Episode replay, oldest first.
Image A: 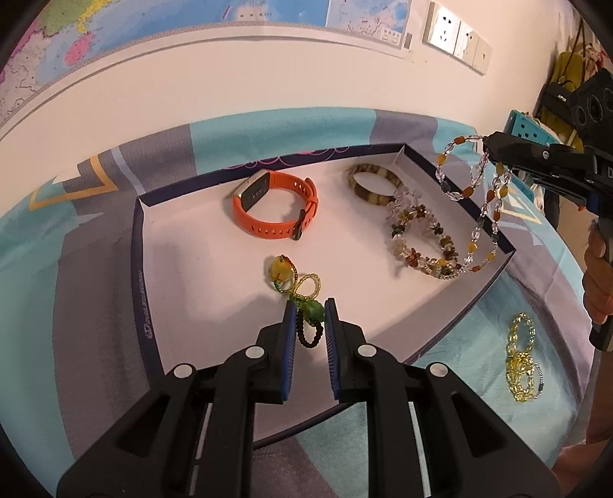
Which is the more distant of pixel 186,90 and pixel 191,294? pixel 186,90
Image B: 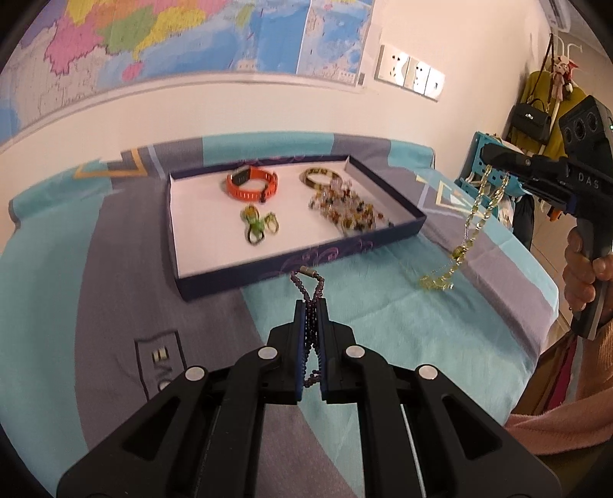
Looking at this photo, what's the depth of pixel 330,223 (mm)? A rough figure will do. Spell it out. two hundred eighty-two millimetres
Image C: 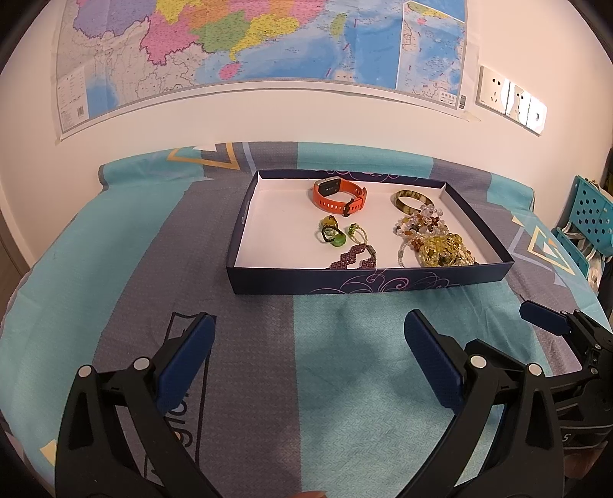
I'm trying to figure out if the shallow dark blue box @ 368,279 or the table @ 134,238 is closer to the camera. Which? the shallow dark blue box
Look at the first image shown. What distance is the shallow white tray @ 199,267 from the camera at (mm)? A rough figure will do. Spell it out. one hundred fifty-two millimetres
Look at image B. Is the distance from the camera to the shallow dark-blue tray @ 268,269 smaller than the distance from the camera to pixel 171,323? no
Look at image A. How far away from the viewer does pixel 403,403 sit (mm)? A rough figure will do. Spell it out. fifty-two millimetres
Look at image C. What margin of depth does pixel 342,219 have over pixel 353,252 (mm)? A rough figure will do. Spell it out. forty-four millimetres
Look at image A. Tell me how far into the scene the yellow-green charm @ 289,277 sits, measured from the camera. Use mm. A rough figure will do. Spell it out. one hundred forty-eight millimetres
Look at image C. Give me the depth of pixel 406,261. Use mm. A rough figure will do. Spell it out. two hundred twenty-seven millimetres
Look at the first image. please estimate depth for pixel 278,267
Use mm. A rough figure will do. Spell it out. one hundred fifty millimetres
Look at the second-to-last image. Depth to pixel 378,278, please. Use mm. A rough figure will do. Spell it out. two hundred thirty-one millimetres
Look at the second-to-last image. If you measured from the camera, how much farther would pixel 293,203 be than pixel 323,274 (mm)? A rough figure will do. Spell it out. seventy-six millimetres
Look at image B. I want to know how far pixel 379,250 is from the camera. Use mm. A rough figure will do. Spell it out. two hundred sixty-four millimetres
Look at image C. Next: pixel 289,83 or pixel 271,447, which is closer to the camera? pixel 271,447
